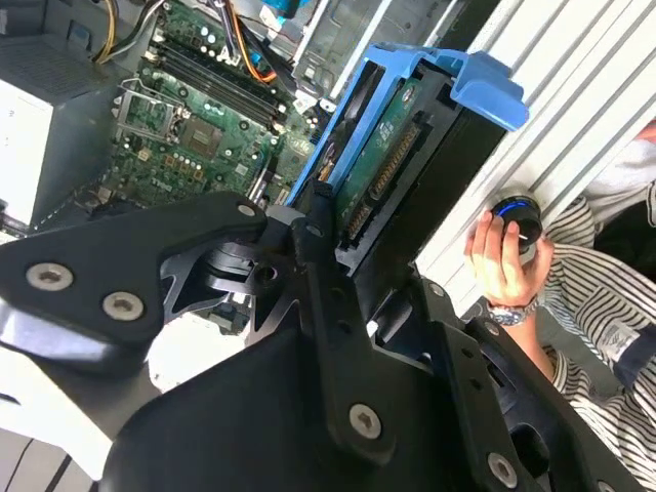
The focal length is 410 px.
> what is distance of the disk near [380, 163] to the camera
4.7 inches
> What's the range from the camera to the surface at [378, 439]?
2.5 inches
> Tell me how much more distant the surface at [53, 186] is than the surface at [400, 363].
12.0 inches
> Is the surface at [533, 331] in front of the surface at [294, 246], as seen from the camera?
no
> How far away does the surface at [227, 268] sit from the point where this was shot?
4.4 inches
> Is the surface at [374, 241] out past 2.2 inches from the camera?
yes
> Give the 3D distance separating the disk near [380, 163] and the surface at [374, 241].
1.0 inches
